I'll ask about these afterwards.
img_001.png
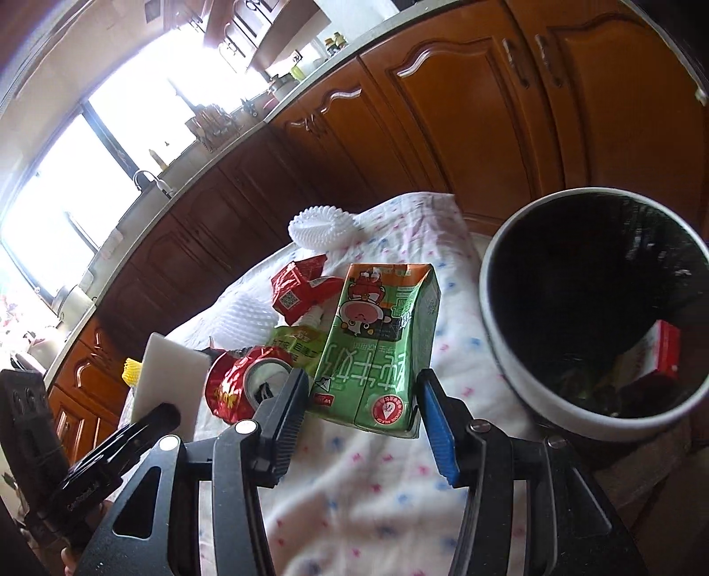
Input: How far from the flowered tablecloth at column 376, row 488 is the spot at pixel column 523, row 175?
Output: 68.7 cm.
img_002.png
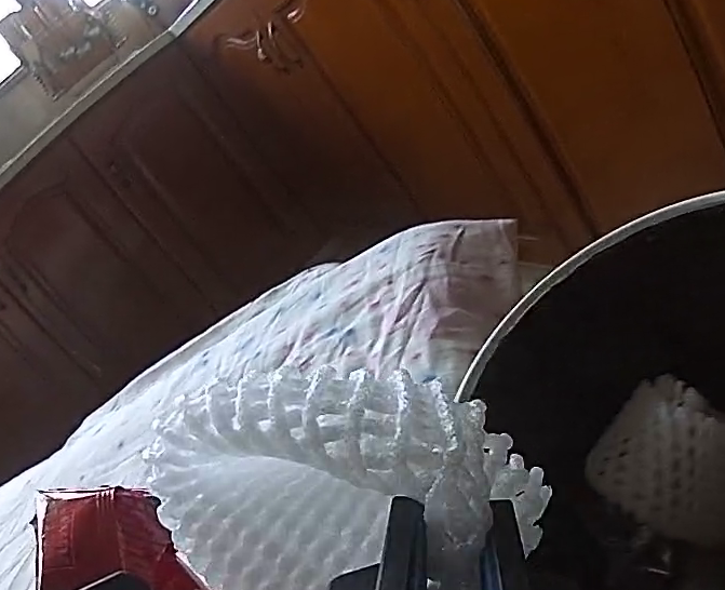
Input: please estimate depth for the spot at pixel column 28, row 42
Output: 163.4 cm.
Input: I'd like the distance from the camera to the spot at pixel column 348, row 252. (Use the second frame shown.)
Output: 167.1 cm.
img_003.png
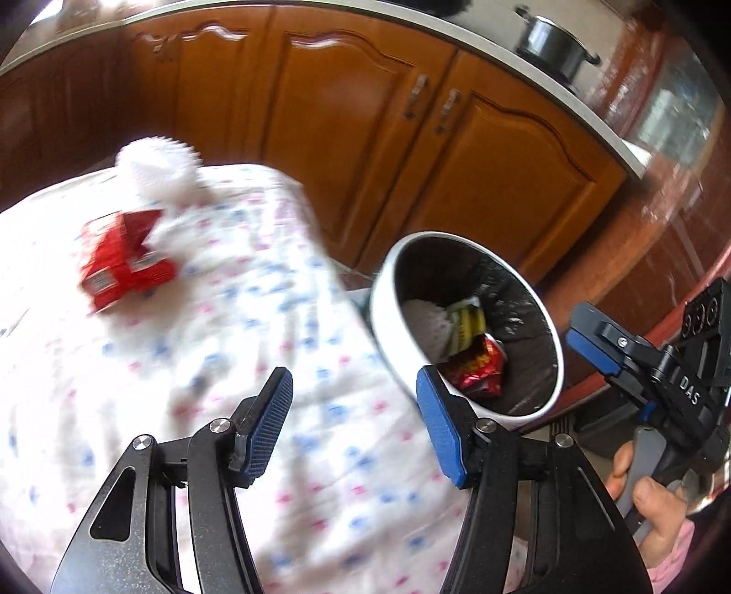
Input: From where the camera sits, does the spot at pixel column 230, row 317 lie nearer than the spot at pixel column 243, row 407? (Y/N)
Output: N.
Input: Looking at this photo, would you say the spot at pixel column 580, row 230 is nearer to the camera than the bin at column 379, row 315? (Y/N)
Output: N.
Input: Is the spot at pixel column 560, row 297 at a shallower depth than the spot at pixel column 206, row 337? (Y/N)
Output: N.
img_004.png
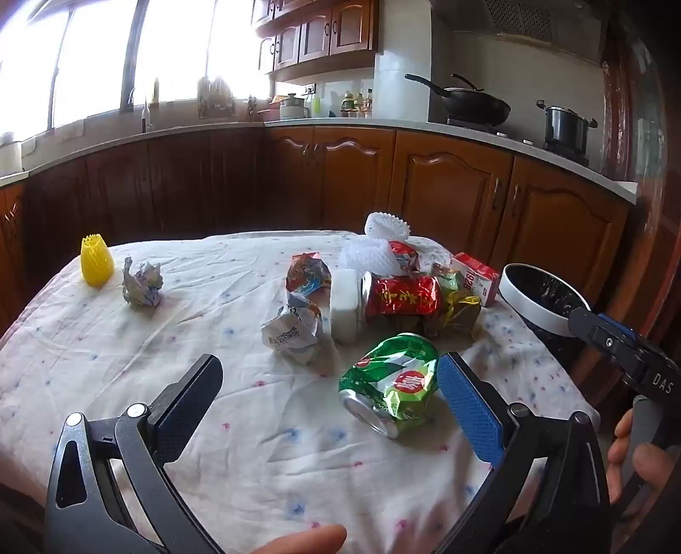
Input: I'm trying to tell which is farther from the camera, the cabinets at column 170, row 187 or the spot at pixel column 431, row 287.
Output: The cabinets at column 170, row 187.
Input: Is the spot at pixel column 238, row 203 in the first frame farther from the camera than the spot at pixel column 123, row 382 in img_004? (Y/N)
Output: Y.
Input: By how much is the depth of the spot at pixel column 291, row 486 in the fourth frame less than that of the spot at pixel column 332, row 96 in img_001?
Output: 59.0 cm.
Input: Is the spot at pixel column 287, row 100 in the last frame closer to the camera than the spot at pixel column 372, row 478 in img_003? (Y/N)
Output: N.
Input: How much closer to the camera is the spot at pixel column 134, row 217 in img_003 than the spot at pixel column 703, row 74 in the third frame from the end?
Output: 43.3 cm.
